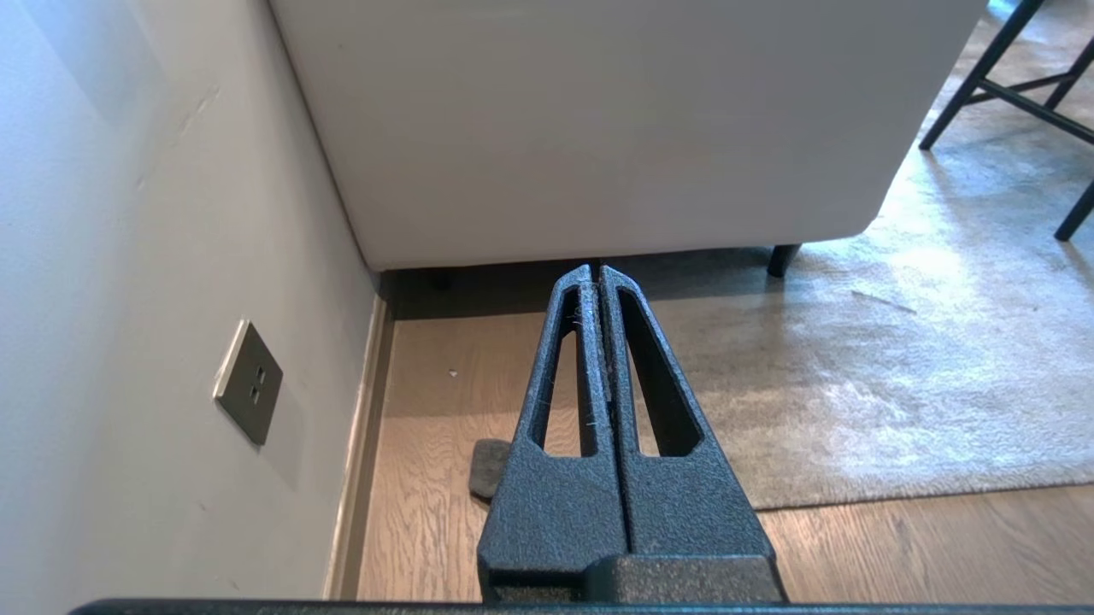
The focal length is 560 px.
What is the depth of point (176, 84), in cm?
42.4
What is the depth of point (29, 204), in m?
0.29
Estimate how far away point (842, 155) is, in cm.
80.8
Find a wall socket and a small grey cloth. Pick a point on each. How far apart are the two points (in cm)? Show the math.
Wall socket: pixel (249, 377), depth ≈ 50.6 cm
Small grey cloth: pixel (491, 449), depth ≈ 79.4 cm
Gap across the image ≈ 23.4 cm
Depth gap = 79.4 - 50.6 = 28.8 cm
Distance = sqrt(gap across the image^2 + depth gap^2) = sqrt(23.4^2 + 28.8^2) = 37.1 cm
